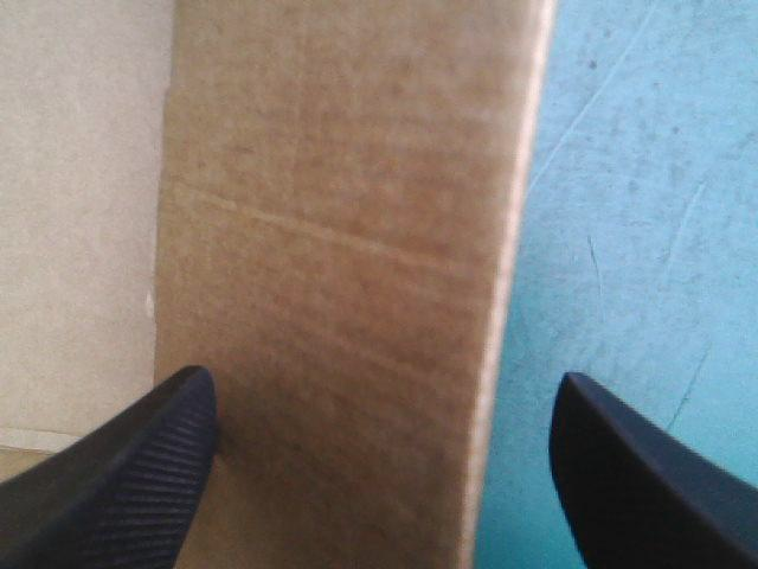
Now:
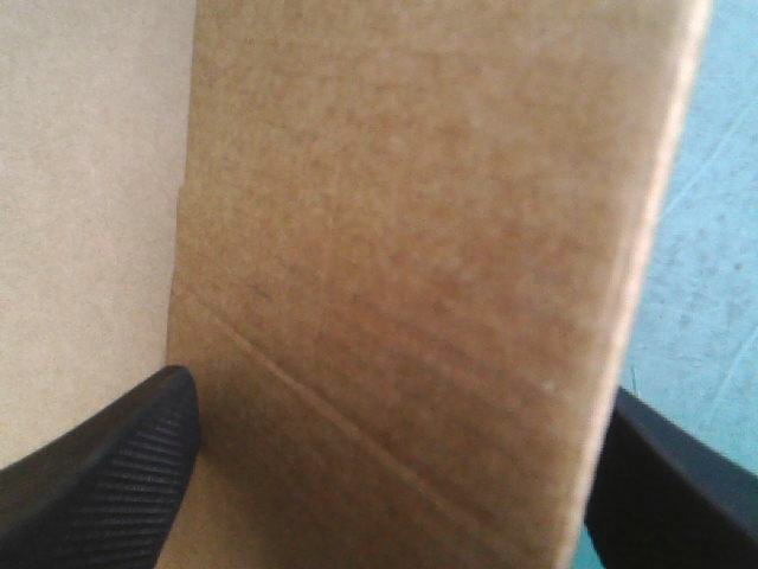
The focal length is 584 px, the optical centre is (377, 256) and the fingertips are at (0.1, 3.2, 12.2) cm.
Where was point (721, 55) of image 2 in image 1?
out of view
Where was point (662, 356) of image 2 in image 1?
[615, 223]
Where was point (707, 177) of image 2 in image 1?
[638, 48]
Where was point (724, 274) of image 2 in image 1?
[664, 139]
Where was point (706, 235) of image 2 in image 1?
[644, 103]
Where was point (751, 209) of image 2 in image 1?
[681, 74]
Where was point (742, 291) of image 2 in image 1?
[681, 153]
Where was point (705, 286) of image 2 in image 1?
[648, 152]
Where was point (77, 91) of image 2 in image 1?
[64, 33]
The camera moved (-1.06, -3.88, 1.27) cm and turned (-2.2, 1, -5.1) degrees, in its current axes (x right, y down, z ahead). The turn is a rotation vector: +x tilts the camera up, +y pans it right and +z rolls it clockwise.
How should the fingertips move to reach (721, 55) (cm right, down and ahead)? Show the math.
Same point in image 1: out of view, so can't triangulate
Estimated depth ~ 15.4 cm
Right of the camera = (x - centre x) * depth / focal length = (721 - 377) * 15.4 / 584 = 9.1 cm
Down from the camera = (y - centre y) * depth / focal length = (55 - 256) * 15.4 / 584 = -5.3 cm
From the fingertips = (right, down, depth) - fingertips = (9.1, -5.3, 15.4) - (0.1, 3.2, 12.2) = (9.0, -8.5, 3.2) cm
Would closing now pinch that exact spot? no
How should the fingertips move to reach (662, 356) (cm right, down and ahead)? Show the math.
Same point in image 1: (615, 223)
Lens distortion: small
With the camera's turn undone = (615, 223) rotated by (2.2, -1, 5.1) degrees = (607, 222)
Disparity in y = 222 - 356 = -134 px
Pixels from centre = 222 - 256 = -34 px
Depth = (focal length * move down - pixels from centre * move ahead) / disparity = (584 * (-3.88) - (-34) * 1.27) / (-134) = (-2265.92 - (-43.18)) / (-134) = -2222.74 / (-134) = 16.6 cm
Right of the camera = (x - centre x) * depth / focal length = (662 - 377) * 16.6 / 584 = 8.1 cm
Down from the camera = (y - centre y) * depth / focal length = (356 - 256) * 16.6 / 584 = 2.8 cm
From the fingertips = (right, down, depth) - fingertips = (8.1, 2.8, 16.6) - (0.1, 3.2, 12.2) = (8.0, -0.4, 4.4) cm
Would closing now pinch that exact spot? no
